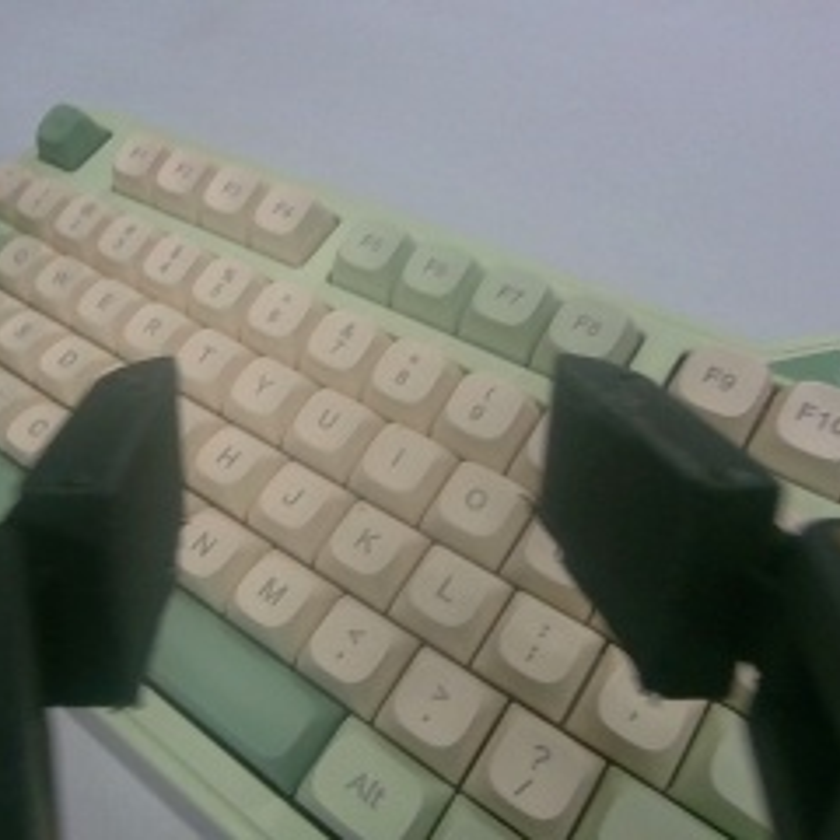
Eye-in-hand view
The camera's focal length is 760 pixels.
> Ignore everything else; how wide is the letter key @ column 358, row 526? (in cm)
1.6cm.
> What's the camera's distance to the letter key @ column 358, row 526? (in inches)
6.1in.
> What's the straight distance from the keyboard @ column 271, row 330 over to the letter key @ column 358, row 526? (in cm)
5.6cm.
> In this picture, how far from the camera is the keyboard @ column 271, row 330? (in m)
0.185m.
